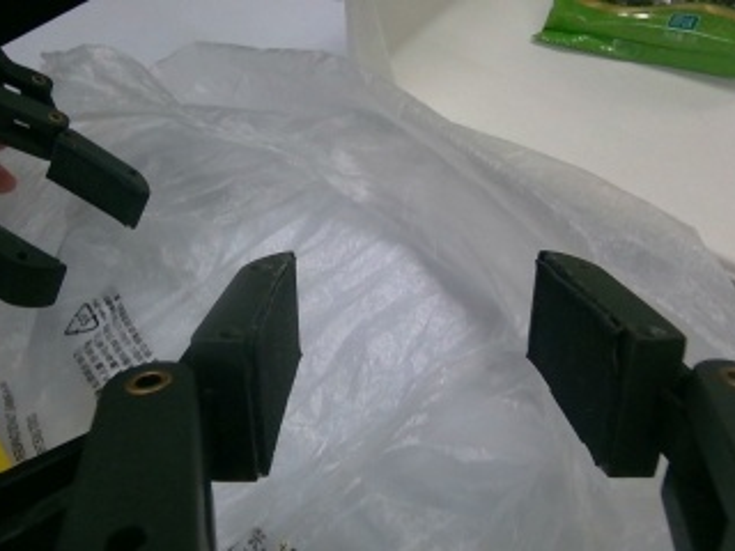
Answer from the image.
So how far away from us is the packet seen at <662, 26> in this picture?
9.7 inches.
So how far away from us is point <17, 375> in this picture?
9.0 inches.
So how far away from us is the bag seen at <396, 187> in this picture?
9.9 inches.
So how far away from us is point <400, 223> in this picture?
9.3 inches.
